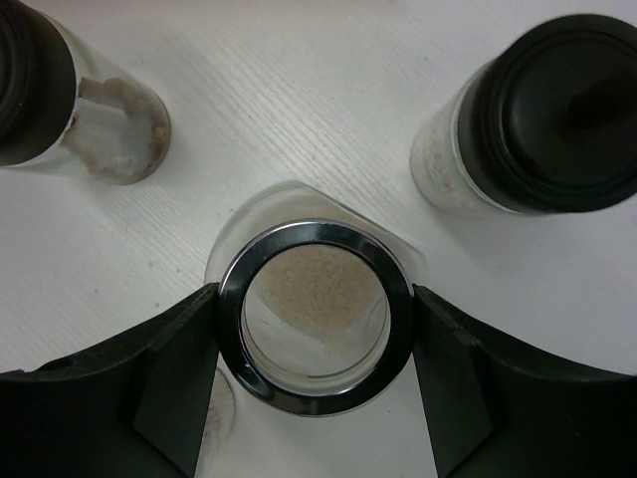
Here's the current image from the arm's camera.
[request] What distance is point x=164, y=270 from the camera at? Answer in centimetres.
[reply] 23.8
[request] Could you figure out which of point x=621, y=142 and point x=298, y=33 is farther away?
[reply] point x=298, y=33
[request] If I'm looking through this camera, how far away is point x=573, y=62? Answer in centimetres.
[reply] 11.5
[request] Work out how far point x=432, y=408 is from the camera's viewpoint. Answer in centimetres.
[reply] 11.6
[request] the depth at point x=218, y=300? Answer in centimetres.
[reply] 13.4
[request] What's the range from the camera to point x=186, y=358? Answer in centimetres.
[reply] 10.7
